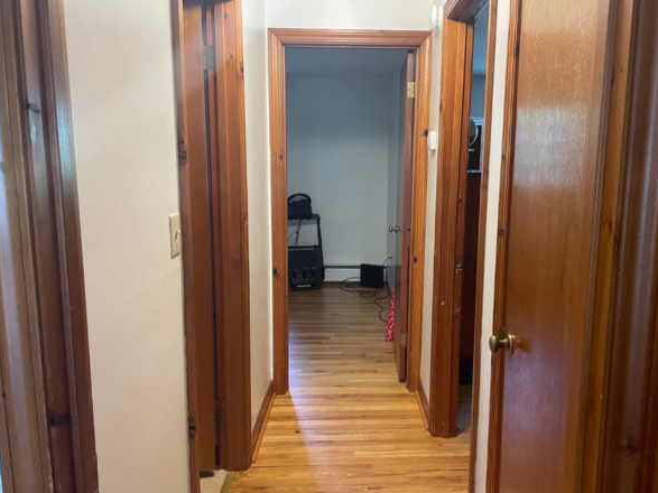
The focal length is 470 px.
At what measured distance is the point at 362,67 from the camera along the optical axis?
14.5 ft

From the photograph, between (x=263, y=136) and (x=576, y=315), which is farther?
(x=263, y=136)

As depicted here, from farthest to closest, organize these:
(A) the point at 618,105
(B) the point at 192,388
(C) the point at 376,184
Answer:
1. (C) the point at 376,184
2. (B) the point at 192,388
3. (A) the point at 618,105

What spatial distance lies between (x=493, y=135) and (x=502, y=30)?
27 cm

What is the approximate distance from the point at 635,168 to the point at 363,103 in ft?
15.0

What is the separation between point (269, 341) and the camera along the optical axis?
2603mm

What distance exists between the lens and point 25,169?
581mm

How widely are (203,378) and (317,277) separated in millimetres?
2999

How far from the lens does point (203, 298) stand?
190 centimetres

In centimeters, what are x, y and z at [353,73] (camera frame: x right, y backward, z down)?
(25, -470, -172)

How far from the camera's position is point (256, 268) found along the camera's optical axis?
2.20 m

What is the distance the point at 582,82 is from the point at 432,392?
180 cm

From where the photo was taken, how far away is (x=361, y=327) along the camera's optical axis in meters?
3.74

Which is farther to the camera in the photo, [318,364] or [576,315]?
[318,364]

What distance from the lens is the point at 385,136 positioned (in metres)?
4.94

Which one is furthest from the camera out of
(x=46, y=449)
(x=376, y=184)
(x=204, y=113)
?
(x=376, y=184)

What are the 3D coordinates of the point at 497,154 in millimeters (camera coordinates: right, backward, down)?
(462, -1266, -254)

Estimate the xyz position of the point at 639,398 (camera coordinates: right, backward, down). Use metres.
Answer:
(0.39, -0.56, 0.19)

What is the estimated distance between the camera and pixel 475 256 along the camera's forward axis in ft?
7.80

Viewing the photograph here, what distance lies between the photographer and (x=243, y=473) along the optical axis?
2.00m

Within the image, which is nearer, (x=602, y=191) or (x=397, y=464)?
(x=602, y=191)

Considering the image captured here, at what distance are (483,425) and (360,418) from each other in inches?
43.6

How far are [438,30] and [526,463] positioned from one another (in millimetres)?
1864
